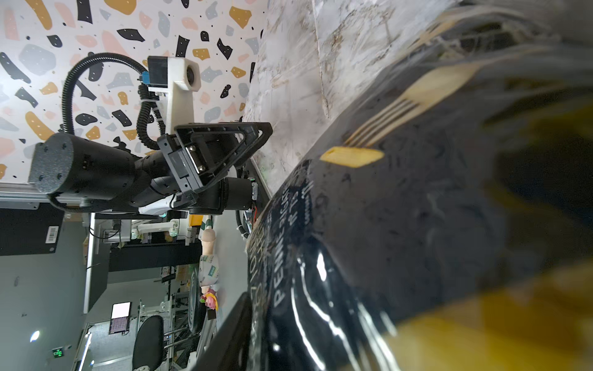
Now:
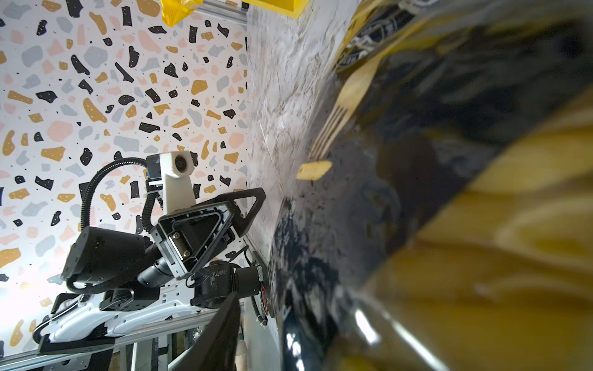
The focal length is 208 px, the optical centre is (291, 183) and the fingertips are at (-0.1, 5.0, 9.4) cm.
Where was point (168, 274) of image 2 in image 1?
[161, 192]
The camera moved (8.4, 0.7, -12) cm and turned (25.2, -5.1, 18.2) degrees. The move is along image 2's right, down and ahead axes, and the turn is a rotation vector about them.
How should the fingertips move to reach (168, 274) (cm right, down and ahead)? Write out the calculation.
Match in image 1: (161, 192)
Lens distortion: small, but non-square pixels can throw off triangulation
Depth: about 28.9 cm
Right of the camera: about -17.2 cm
Down from the camera: about 11.8 cm
From the fingertips = (right, down, depth) - fingertips = (-17.2, 11.8, 28.9) - (-0.1, 5.0, 9.4) = (-17.1, 6.8, 19.5) cm
Would closing now pinch that exact spot? no
